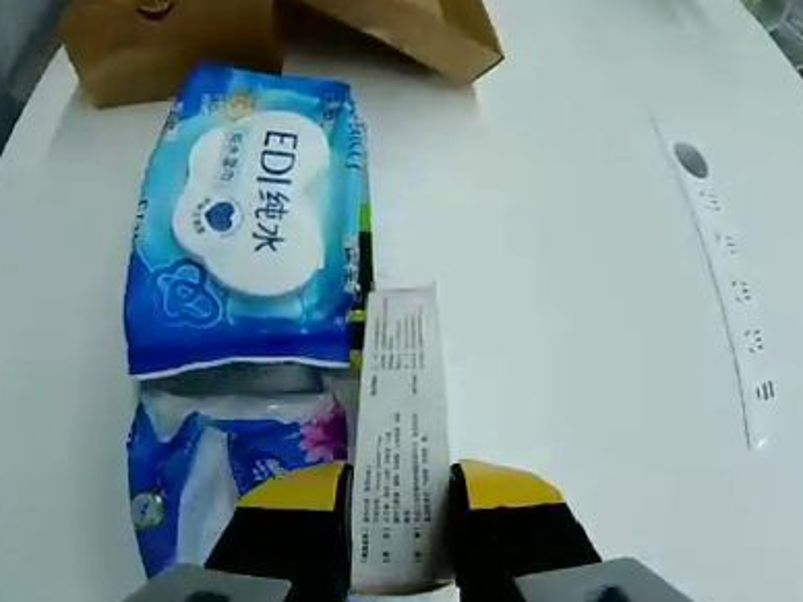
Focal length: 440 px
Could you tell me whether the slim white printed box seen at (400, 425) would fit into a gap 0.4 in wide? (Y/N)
N

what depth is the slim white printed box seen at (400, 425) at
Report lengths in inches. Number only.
4.9

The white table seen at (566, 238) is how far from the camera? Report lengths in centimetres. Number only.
26.6

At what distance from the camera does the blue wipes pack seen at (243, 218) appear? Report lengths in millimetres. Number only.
192

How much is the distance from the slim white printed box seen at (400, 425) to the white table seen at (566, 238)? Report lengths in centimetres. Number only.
18.9

